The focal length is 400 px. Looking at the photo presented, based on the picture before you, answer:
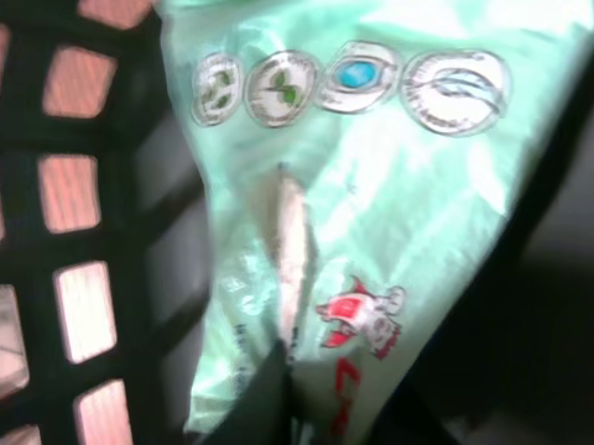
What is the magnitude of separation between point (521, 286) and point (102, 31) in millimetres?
116

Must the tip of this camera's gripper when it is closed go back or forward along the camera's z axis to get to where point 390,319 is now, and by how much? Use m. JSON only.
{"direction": "back", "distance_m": 0.021}

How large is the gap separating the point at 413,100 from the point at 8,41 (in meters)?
0.085

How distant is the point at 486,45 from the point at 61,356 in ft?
0.405

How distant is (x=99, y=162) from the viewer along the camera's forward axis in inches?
4.42

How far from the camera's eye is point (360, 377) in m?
0.073

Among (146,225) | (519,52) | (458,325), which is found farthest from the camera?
(146,225)

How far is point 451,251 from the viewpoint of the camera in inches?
2.93

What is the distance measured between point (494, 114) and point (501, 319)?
0.047 m

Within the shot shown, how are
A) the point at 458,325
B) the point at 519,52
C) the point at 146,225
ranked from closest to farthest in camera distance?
the point at 519,52
the point at 458,325
the point at 146,225

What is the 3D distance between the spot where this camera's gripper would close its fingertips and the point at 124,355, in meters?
0.061

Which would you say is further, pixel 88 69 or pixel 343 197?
pixel 88 69

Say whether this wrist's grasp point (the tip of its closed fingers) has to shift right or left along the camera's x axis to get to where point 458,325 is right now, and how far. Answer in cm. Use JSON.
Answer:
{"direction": "right", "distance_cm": 3.4}

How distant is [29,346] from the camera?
0.101 meters

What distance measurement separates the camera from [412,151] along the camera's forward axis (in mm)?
76

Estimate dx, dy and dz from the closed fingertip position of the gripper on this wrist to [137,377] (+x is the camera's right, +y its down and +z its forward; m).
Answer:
(-0.053, 0.013, 0.028)

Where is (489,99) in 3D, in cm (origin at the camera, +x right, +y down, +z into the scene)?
(3.6, -2.3, 7.4)

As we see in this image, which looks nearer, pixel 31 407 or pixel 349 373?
pixel 349 373

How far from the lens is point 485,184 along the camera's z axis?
0.075 m

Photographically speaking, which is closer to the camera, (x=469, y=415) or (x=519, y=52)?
(x=519, y=52)

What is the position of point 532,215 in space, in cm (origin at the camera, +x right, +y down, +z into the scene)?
(5.2, -0.2, 8.5)

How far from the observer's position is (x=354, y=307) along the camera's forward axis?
0.075 m

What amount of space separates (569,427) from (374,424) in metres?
0.058

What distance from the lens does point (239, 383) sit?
9.0cm

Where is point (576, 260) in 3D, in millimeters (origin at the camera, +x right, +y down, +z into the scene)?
(60, 8, 83)

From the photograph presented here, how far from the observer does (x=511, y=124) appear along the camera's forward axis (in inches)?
2.90

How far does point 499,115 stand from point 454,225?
0.074ft
